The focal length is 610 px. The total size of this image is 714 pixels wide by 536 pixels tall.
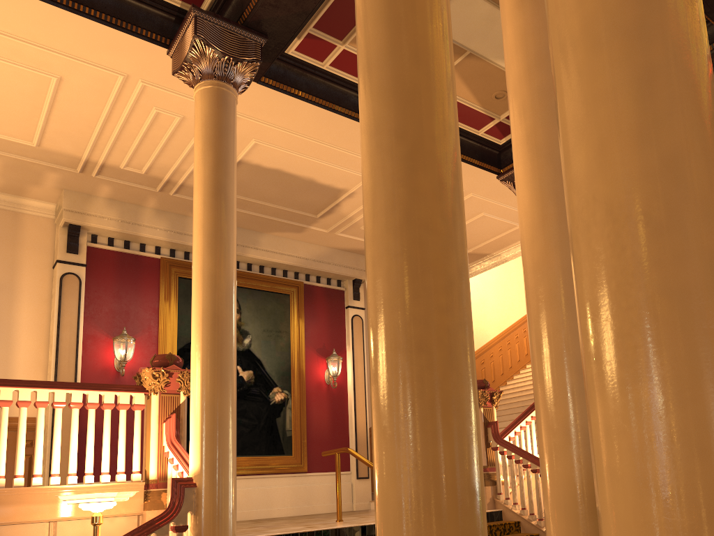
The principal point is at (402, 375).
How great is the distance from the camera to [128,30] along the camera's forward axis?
5.23 metres

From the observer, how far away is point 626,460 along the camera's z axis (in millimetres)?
1208

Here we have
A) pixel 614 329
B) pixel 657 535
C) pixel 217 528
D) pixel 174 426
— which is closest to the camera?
pixel 657 535

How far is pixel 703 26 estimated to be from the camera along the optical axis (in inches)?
53.3

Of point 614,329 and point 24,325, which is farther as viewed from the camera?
point 24,325

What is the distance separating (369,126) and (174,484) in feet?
11.0

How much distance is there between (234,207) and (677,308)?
4.57 meters

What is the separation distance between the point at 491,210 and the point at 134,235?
5.64 meters

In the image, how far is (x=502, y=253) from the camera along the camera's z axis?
12.0m

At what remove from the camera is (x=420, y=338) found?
1844mm

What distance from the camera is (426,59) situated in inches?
79.7

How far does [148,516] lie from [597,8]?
17.2ft

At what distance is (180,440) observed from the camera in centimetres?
571

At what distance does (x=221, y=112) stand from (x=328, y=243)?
586cm

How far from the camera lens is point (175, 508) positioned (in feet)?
14.6

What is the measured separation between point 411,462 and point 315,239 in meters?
9.51

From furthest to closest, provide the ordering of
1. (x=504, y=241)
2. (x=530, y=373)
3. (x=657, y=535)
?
1. (x=530, y=373)
2. (x=504, y=241)
3. (x=657, y=535)

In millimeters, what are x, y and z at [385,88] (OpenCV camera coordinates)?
(-78, -953, 2014)

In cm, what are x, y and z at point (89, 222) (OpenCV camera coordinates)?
(-454, -219, 867)

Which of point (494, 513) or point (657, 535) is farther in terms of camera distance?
point (494, 513)

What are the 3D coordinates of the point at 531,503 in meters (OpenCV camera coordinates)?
(1.62, 1.60, 7.62)

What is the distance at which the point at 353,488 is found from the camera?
11.0 metres

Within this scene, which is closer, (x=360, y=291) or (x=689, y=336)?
(x=689, y=336)
